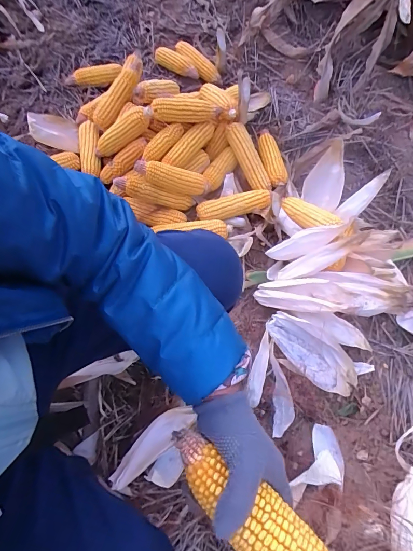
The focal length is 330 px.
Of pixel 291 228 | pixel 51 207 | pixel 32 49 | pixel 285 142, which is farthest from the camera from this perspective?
pixel 32 49

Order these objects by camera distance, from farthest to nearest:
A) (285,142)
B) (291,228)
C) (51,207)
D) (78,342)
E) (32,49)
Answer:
(32,49)
(285,142)
(291,228)
(78,342)
(51,207)

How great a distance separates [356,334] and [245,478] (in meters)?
0.493

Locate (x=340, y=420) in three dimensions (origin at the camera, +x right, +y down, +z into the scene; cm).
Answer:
(27.8, 30.2, 68.5)

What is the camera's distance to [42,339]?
337 mm

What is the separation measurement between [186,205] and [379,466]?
0.721 meters

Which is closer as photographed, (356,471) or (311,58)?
(356,471)

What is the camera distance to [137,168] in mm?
796

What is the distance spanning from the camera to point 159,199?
0.845 meters

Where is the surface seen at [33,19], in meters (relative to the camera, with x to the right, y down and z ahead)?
(-0.639, -0.946, 1.219)

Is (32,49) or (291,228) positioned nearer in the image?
(291,228)

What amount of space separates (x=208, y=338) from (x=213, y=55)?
119.2 cm

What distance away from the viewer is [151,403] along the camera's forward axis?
666 mm

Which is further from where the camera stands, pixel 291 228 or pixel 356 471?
pixel 291 228

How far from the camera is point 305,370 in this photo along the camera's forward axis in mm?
710

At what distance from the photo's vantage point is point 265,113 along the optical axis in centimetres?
103.4

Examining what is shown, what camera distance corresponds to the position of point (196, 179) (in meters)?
0.828

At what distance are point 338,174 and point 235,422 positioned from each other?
705 mm

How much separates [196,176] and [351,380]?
58.9 centimetres

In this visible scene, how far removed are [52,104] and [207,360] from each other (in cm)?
105.2

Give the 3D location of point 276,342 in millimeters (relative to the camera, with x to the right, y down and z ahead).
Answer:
(156, 149, 731)

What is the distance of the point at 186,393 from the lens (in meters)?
0.328

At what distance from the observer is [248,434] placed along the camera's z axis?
0.296 meters
